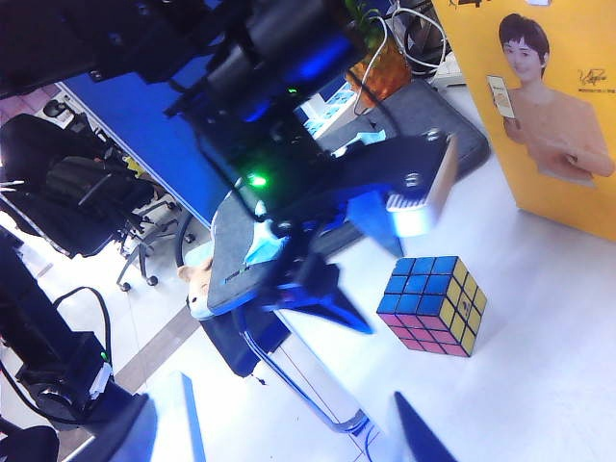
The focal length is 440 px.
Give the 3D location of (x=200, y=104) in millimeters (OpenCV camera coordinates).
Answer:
(-65, -72, 251)

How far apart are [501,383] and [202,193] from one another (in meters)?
0.643

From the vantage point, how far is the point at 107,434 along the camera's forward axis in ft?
0.268

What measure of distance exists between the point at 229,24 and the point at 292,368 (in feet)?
5.240

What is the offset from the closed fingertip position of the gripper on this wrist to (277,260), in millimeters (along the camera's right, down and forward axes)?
(-13, -18, 172)

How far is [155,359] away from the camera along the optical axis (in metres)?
2.357

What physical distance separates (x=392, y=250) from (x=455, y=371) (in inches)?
4.16

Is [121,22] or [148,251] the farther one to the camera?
[148,251]

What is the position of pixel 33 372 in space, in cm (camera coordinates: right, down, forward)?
(-29.0, 14.7, 45.4)

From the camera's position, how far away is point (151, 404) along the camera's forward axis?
0.098 meters

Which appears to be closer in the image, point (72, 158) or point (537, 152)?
point (537, 152)

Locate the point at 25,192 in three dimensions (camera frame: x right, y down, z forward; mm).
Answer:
(-1693, -215, 2584)

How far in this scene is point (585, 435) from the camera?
26.4cm

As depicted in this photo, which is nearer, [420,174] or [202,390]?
[420,174]

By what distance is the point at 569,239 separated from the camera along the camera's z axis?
1.197 feet

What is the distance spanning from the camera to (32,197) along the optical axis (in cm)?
259.5

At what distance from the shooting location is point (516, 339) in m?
0.333

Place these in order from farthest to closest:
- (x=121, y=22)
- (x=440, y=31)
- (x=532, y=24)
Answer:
(x=440, y=31) > (x=532, y=24) > (x=121, y=22)

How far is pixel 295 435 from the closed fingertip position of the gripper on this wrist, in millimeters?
1527

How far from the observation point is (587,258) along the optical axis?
0.344 m

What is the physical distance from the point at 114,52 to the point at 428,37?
0.600 metres

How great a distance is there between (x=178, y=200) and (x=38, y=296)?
0.396 metres

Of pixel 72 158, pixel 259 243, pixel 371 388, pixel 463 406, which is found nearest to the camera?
pixel 463 406

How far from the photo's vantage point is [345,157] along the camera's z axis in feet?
0.921

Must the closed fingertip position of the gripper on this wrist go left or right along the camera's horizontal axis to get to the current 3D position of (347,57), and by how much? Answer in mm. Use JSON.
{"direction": "right", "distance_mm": 27}

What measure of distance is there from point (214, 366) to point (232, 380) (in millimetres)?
182

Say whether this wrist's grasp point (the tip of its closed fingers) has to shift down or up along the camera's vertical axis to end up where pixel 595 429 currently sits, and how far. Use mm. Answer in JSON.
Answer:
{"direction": "down", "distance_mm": 83}
